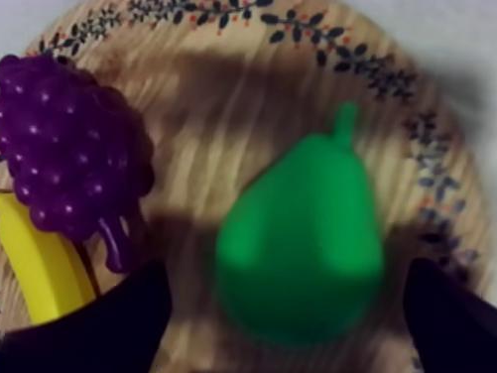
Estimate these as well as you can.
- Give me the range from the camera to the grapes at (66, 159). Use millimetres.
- About 132 mm from the camera.
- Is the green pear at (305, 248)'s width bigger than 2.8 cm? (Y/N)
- Y
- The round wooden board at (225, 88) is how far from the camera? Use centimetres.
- I'd say 17.3 cm.
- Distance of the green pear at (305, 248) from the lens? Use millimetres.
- Maybe 121 mm.
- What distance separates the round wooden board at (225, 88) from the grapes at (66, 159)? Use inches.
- Close to 3.1 in.
